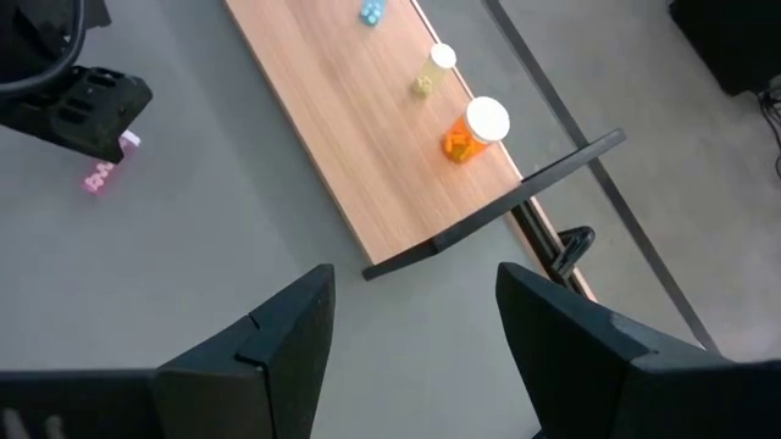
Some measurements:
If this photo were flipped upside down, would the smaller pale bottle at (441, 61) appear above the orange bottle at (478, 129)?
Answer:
No.
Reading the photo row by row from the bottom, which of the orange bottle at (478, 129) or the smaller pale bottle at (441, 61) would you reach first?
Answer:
The orange bottle.
